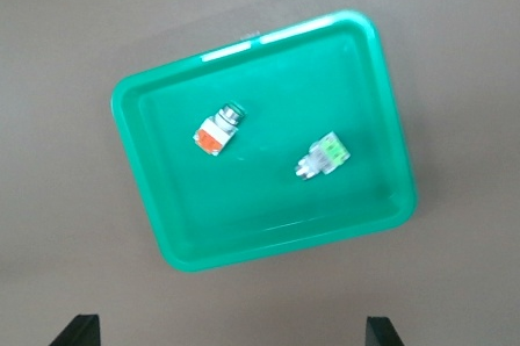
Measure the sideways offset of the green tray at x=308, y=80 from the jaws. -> 64 millimeters to the right.
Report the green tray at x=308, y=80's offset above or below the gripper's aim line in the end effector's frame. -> 120 millimeters up.
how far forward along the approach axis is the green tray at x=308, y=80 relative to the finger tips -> ~395 millimeters.
